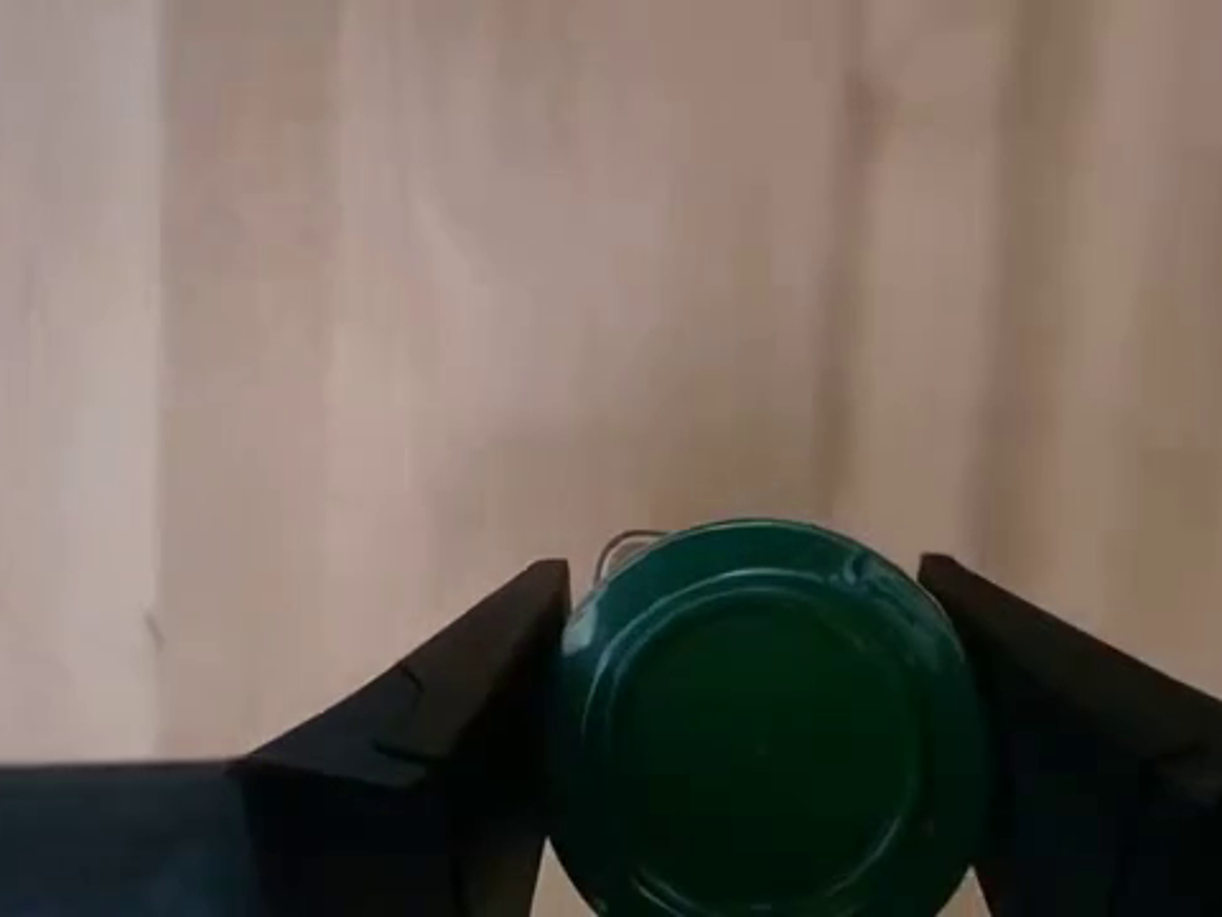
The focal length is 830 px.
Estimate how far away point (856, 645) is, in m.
0.080
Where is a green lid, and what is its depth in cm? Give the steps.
Location: (765, 752)
Edge pixels: (553, 718), (978, 718)
Apparent size = 978 - 553 = 425 px
True size ~ 4.2 cm
Distance = focal length * true size / apparent size = 830 * 4.2 / 425 = 8.2 cm
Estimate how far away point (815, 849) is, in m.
0.080
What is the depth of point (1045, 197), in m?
0.235
